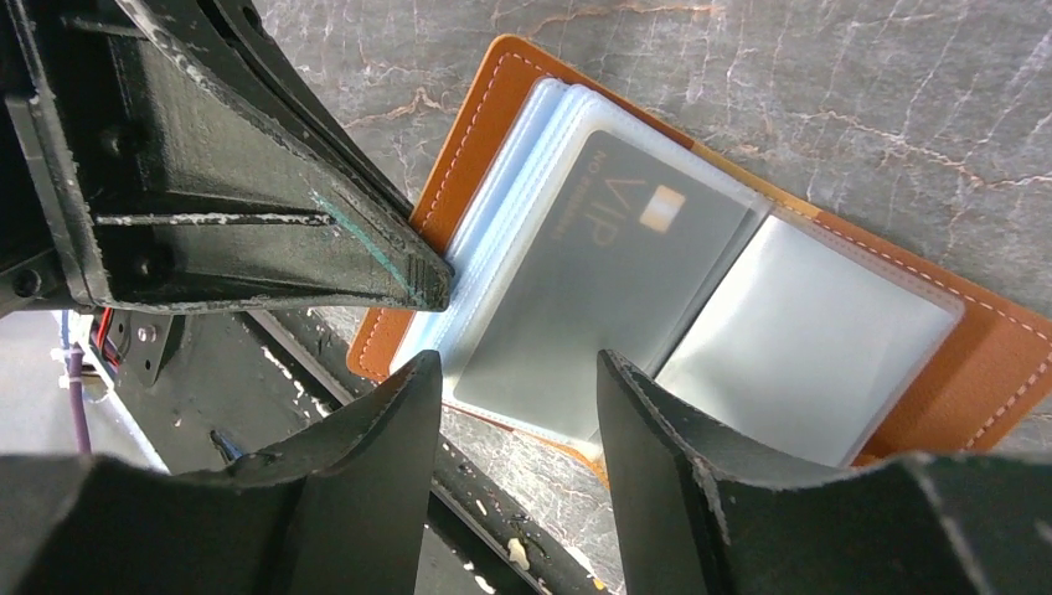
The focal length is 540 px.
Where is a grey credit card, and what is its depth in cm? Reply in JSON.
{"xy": [644, 234], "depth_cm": 14.1}
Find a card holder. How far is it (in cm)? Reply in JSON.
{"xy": [980, 383], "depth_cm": 12.1}
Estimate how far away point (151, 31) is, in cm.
10.1
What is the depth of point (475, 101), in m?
0.13
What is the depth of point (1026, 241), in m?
0.12
